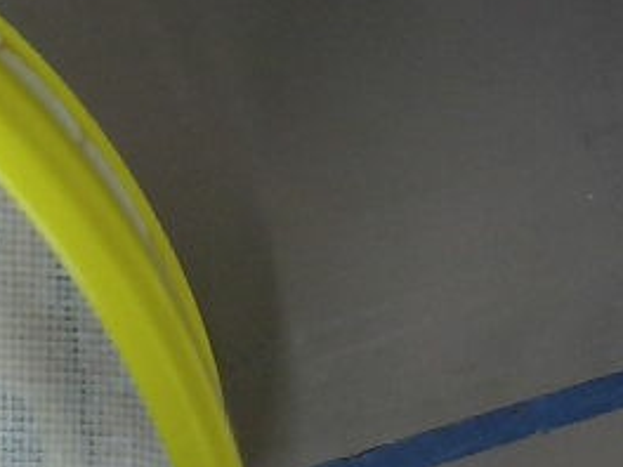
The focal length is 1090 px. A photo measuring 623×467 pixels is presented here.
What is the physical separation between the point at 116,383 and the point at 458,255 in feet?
0.538

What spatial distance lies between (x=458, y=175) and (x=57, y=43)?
4.33 inches

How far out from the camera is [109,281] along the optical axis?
10.3 centimetres

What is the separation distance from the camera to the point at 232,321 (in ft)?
0.946

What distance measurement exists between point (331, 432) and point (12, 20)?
0.137m

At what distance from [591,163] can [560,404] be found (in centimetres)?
6.5

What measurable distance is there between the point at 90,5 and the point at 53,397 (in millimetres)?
148

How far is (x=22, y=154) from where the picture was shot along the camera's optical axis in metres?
0.100

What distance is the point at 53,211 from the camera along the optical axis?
0.101 metres

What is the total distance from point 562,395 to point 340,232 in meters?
0.075

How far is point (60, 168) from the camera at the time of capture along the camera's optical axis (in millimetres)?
103

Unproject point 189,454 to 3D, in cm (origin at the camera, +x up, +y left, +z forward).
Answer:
(-2.2, 1.2, 11.1)

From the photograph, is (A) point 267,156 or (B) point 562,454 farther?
(B) point 562,454

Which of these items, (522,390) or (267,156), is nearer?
(267,156)

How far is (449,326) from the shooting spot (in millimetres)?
299

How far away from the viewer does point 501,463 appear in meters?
0.308

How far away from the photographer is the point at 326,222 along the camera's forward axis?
0.950 feet

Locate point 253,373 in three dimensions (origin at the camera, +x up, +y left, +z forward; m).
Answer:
(-0.037, 0.015, 0.292)

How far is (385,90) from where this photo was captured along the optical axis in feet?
0.941

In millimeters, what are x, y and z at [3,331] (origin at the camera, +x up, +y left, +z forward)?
(-13, 42, 145)
